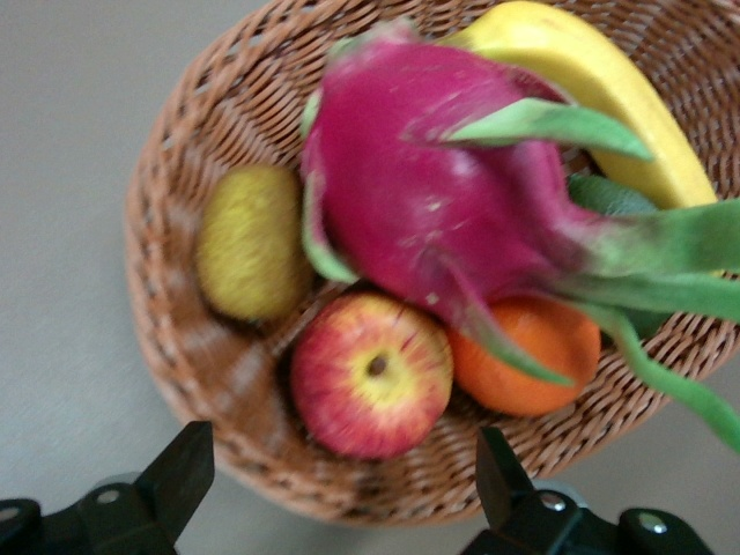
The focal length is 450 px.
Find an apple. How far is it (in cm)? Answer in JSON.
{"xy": [371, 364], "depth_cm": 18.2}
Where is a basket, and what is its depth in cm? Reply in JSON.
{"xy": [229, 115], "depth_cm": 19.5}
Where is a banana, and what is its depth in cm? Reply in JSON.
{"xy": [544, 39], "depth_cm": 21.4}
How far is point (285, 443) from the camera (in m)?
0.193
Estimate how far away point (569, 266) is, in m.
0.161
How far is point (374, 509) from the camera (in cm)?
19.1
